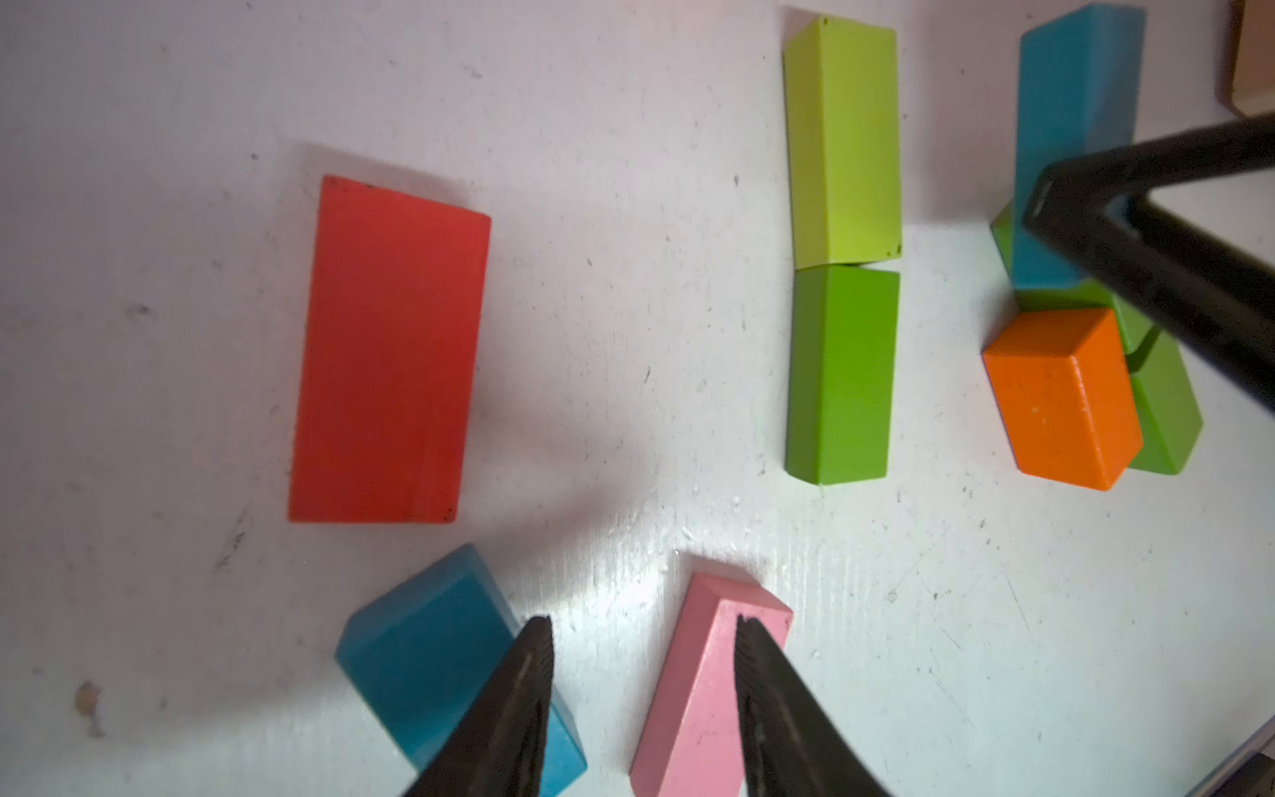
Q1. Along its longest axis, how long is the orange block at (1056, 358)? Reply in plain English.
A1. Roughly 0.065 metres.

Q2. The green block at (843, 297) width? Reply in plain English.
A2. Close to 0.031 metres.

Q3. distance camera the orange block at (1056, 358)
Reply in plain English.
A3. About 0.154 metres from the camera.

